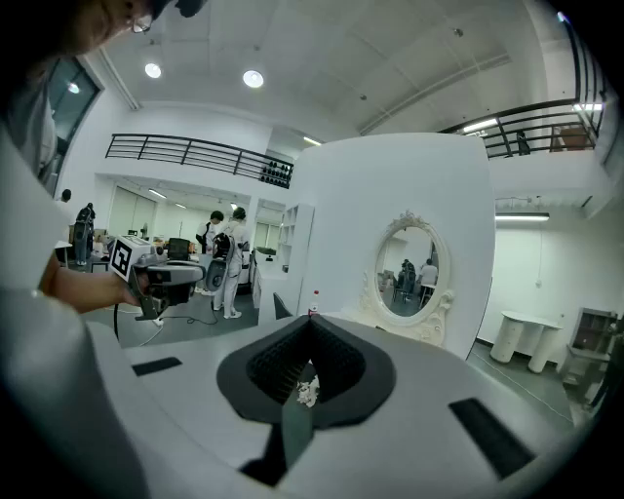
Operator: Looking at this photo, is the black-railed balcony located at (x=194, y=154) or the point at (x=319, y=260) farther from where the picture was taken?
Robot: black-railed balcony located at (x=194, y=154)
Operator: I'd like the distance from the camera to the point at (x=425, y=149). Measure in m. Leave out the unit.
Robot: 1.29
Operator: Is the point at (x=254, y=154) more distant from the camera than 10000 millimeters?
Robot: no
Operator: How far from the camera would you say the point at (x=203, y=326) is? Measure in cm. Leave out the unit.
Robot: 270
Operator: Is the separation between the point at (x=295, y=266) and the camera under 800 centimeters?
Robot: yes
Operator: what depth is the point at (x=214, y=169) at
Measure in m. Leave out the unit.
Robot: 5.11
